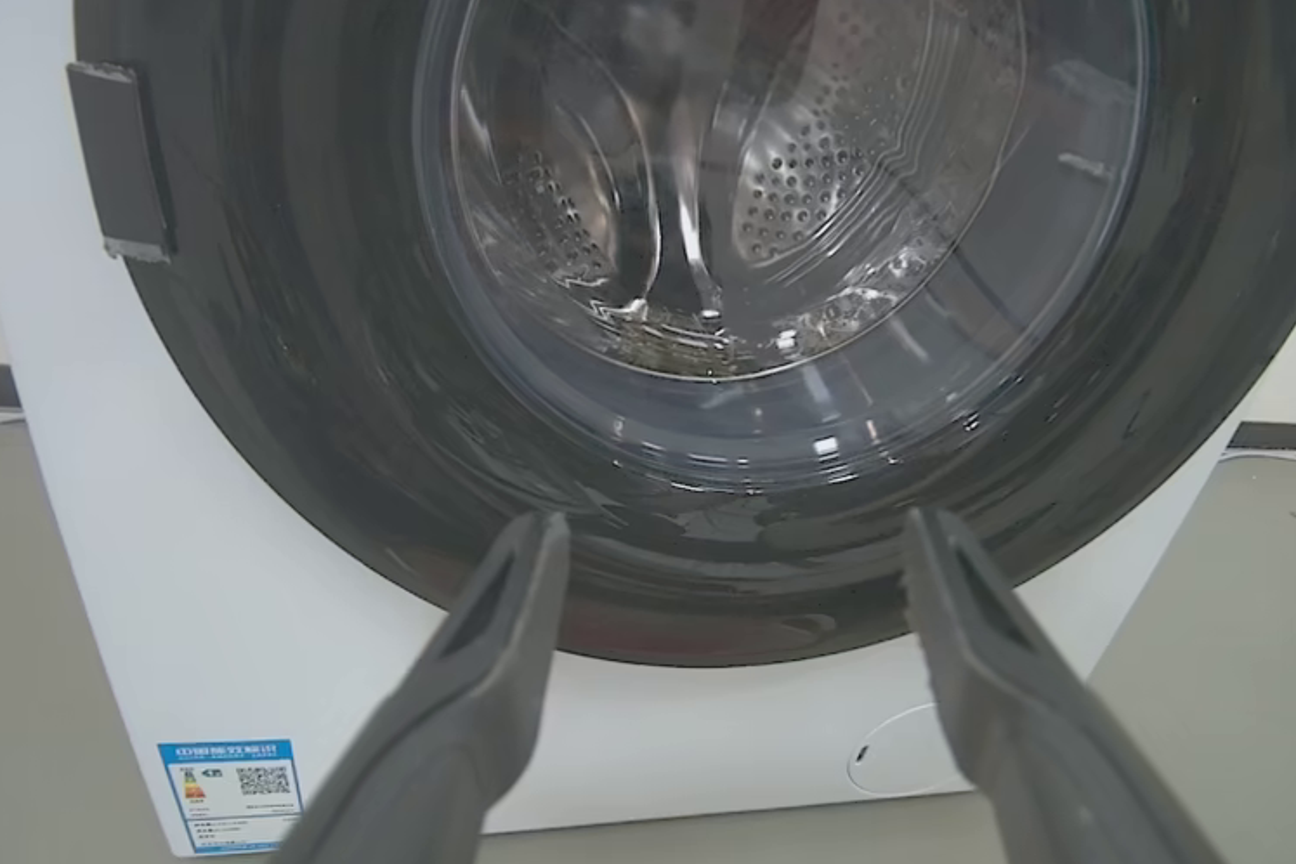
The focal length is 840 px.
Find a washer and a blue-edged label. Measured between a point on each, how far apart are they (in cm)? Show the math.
Washer: pixel (708, 179), depth ≈ 36.9 cm
Blue-edged label: pixel (231, 778), depth ≈ 46.8 cm
Difference in the image plane ≈ 41.6 cm
Depth difference = 46.8 − 36.9 = 9.9 cm
Total distance = √(difference in the image plane² + depth difference²) = √(41.6² + 9.9²) = 42.8 cm
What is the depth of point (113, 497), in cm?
35.5
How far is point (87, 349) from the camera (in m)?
0.32
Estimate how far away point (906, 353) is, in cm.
42.1
